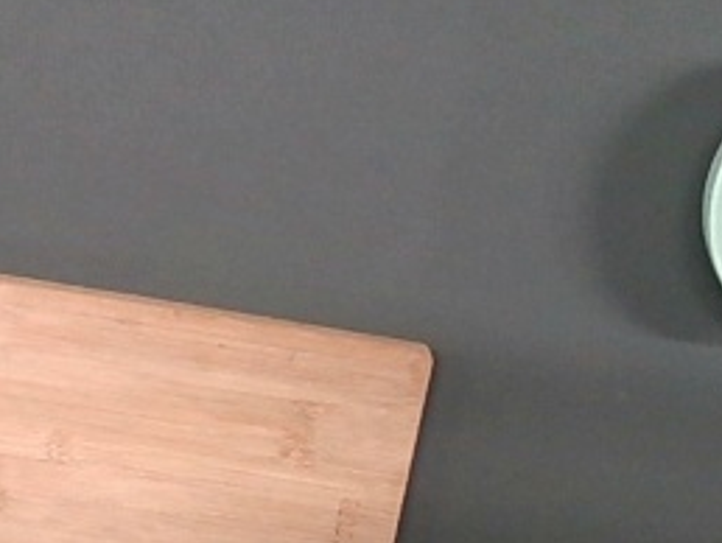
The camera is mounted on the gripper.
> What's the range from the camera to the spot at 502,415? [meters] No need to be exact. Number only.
0.57
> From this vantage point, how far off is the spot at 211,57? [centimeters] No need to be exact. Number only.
52
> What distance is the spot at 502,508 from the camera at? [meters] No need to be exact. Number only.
0.58
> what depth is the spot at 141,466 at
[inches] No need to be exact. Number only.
22
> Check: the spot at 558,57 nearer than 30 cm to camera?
No.
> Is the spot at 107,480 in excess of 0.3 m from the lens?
Yes.
